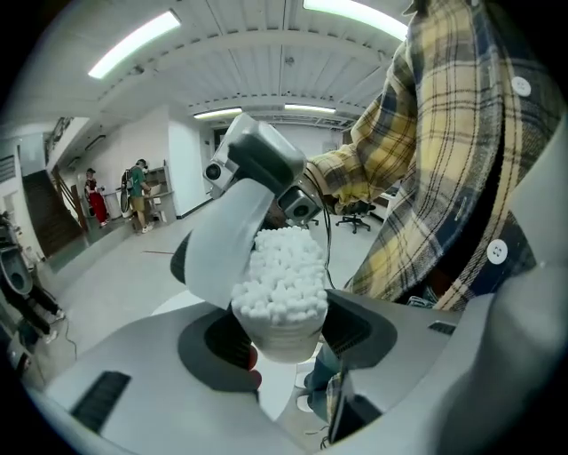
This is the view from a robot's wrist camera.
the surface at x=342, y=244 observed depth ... 1.94 m
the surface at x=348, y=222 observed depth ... 2.67 m
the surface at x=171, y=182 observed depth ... 2.43 m
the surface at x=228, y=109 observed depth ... 2.22 m
